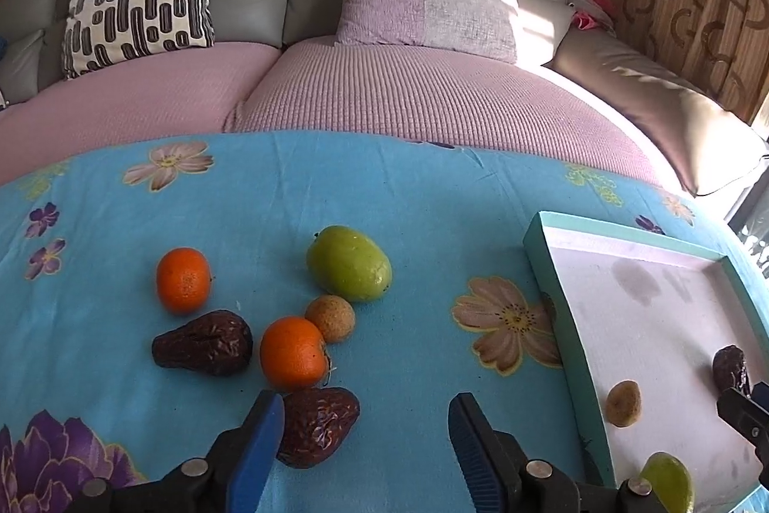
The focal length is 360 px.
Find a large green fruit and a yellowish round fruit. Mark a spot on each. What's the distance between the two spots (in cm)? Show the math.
Large green fruit: pixel (348, 263), depth ≈ 19.3 cm
Yellowish round fruit: pixel (332, 314), depth ≈ 18.5 cm
Gap in the image plane ≈ 2.8 cm
Depth gap = 19.3 - 18.5 = 0.8 cm
Straight-line distance = √(gap in the image plane² + depth gap²) = √(2.8² + 0.8²) = 2.9 cm
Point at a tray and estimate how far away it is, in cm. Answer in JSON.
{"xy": [644, 306], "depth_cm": 22.6}
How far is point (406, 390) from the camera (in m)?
0.18
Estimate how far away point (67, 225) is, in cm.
22.6
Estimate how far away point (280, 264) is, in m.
0.22
